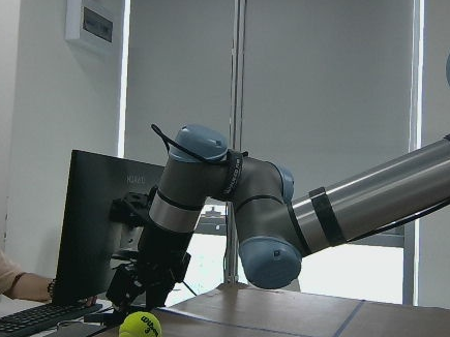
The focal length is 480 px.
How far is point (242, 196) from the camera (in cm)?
68.1
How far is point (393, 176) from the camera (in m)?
0.573
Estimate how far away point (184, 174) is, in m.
0.667
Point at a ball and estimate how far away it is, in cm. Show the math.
Position in the image: (141, 332)
Endpoints: (118, 333), (161, 333)
Span in pixels = 161 − 118 = 43 px
True span ≈ 6.9 cm
Depth = focal length × true span ÷ span in pixels = 480 × 6.9 ÷ 43 = 77.0 cm
